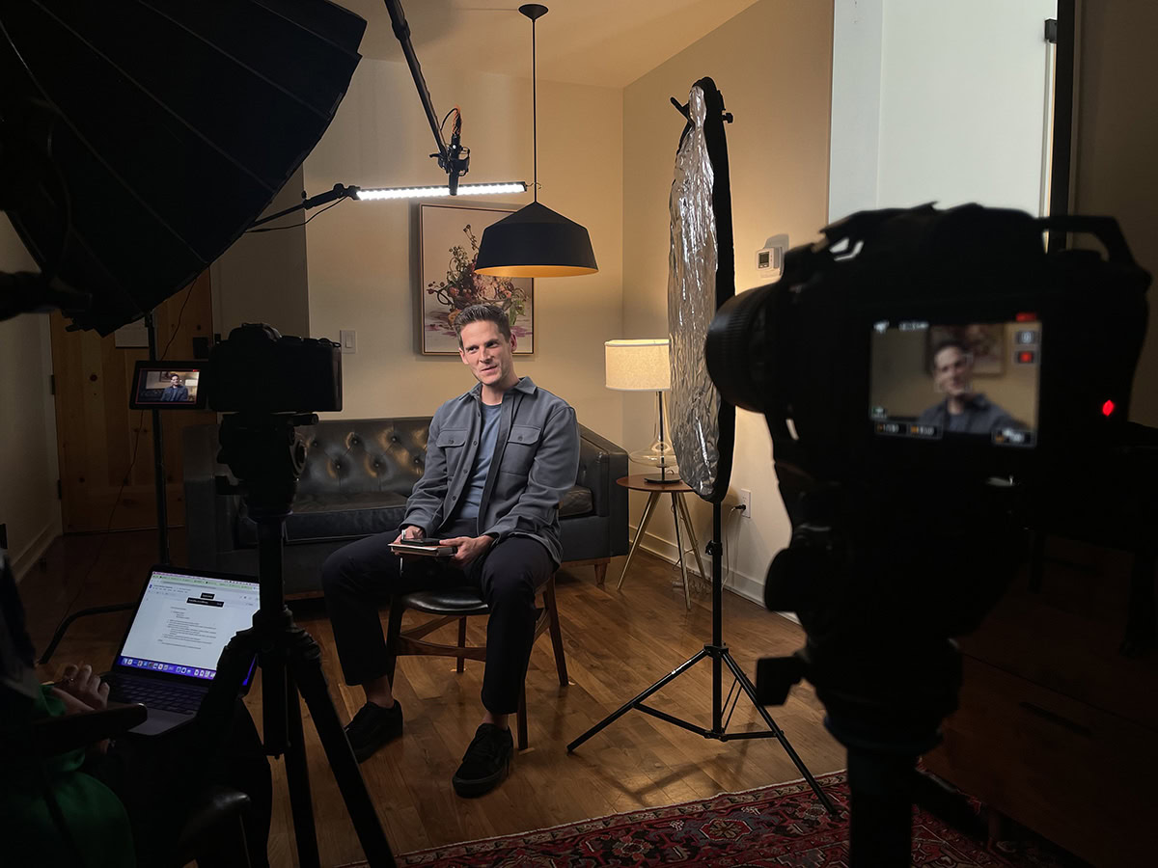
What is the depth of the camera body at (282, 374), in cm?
105.0
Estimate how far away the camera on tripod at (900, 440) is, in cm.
52.0
